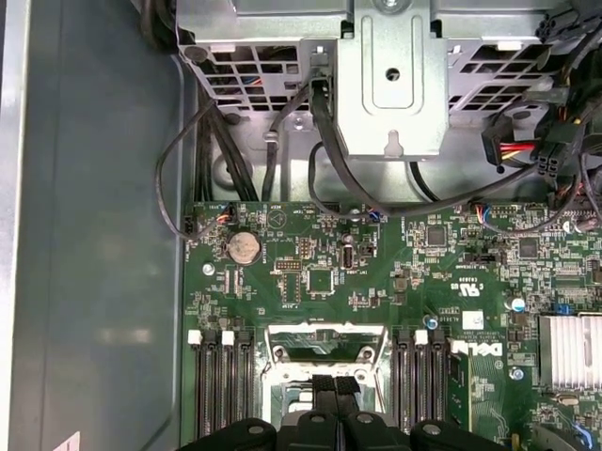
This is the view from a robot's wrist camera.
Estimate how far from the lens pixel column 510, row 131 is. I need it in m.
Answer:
0.200 m
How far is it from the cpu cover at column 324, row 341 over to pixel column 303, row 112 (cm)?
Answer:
15.3 cm
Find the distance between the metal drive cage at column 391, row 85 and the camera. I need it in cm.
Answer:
16.1 cm
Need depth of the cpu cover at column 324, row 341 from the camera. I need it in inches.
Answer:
9.3 in
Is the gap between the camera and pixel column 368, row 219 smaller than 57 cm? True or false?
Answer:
true
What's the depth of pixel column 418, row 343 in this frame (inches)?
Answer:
8.6 in
